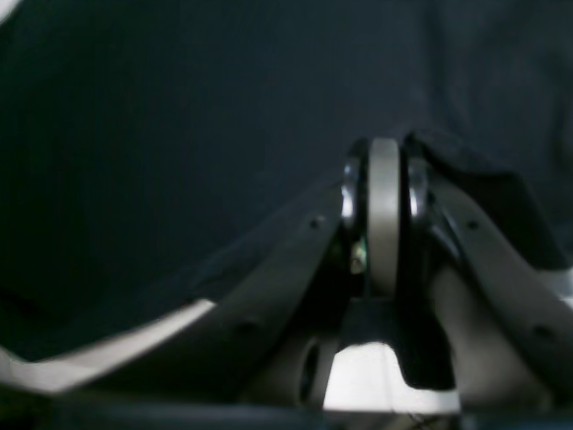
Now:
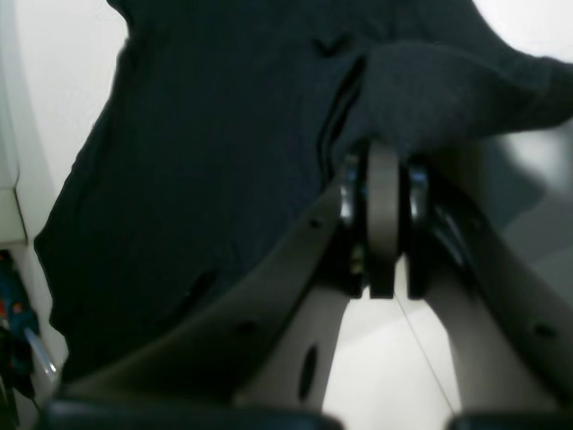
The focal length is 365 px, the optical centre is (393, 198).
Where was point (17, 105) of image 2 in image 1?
out of view
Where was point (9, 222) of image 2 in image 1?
out of view
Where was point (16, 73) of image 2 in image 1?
out of view
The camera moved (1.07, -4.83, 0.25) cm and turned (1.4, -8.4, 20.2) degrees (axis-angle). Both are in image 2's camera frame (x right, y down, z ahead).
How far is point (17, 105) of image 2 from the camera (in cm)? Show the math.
Match in image 1: out of view, so can't triangulate
Estimated depth: about 55.0 cm
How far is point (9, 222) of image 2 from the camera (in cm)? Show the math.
Match in image 1: out of view, so can't triangulate
Estimated depth: about 56.2 cm
